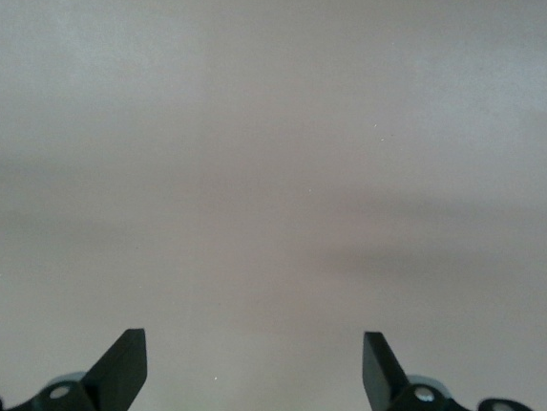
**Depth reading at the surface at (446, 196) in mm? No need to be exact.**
About 556 millimetres.

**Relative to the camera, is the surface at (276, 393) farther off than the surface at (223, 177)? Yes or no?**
Yes.

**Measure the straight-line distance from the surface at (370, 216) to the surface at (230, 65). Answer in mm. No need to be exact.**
About 301 millimetres.

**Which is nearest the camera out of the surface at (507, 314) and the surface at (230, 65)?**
The surface at (230, 65).

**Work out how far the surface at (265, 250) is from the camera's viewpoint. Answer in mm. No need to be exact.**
About 577 millimetres.

